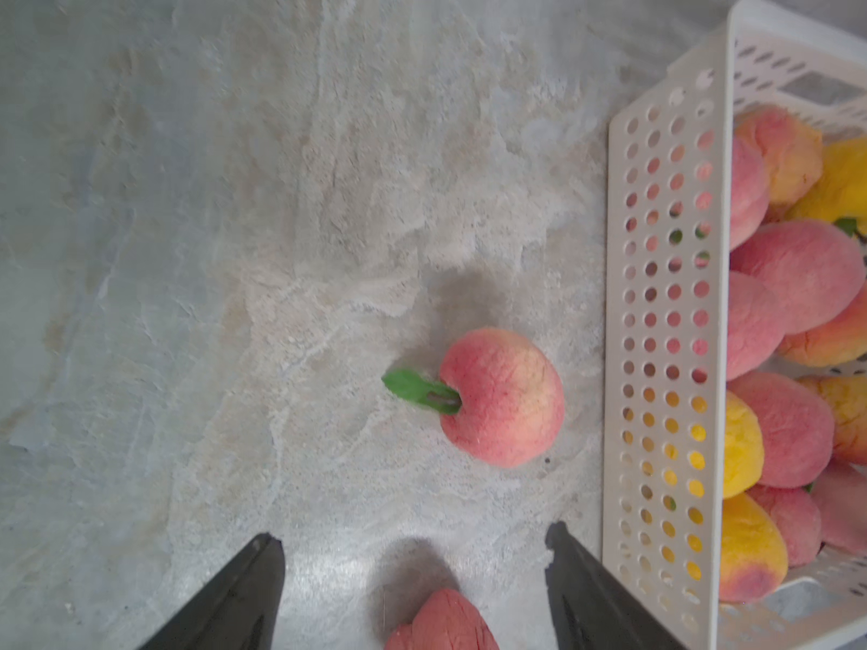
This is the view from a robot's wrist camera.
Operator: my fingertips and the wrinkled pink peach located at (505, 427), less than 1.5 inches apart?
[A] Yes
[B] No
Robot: B
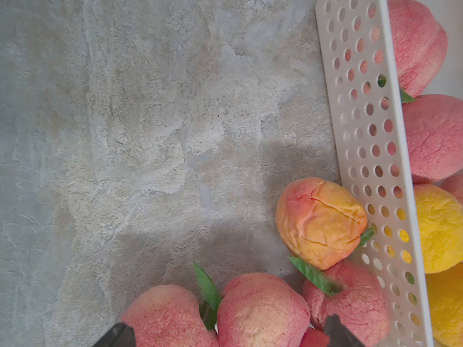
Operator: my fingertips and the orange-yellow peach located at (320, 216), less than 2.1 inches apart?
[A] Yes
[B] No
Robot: B
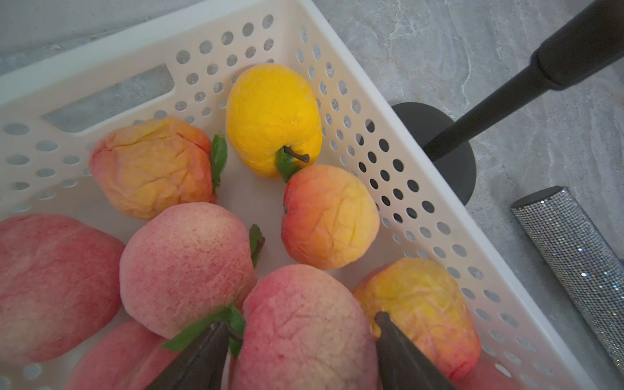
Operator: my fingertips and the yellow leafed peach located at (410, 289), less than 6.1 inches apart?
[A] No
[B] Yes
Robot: B
